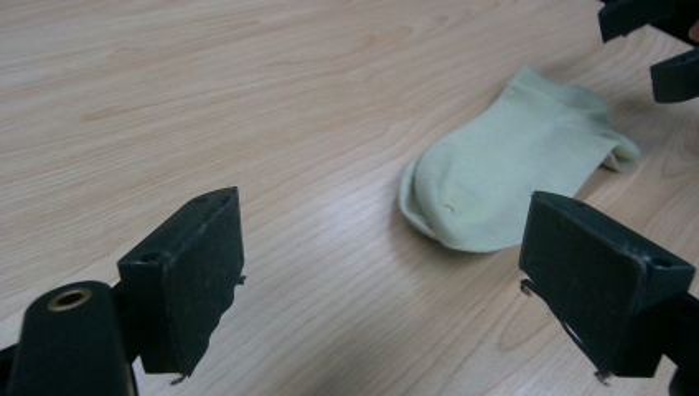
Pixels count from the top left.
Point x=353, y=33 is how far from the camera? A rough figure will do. about 12 inches
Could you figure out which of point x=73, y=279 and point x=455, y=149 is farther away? point x=455, y=149
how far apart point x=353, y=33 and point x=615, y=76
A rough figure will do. about 9 inches
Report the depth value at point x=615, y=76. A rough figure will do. about 12 inches
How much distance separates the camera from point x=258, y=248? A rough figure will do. about 7 inches
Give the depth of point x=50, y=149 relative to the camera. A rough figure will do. about 7 inches
